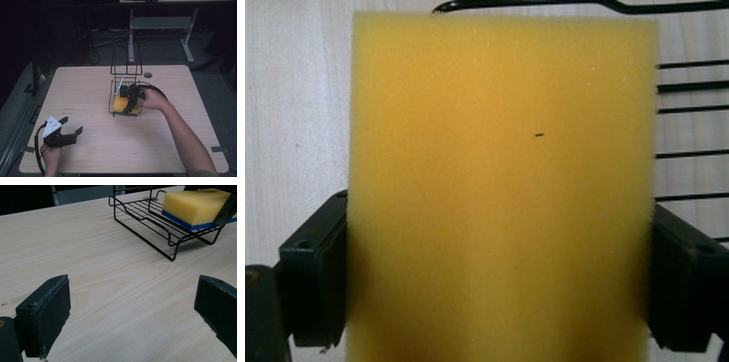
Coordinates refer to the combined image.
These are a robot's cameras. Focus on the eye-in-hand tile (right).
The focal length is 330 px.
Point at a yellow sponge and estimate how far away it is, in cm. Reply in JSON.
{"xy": [503, 187], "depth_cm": 7.3}
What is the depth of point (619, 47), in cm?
7.1
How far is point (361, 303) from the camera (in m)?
0.075
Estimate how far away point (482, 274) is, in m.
0.074
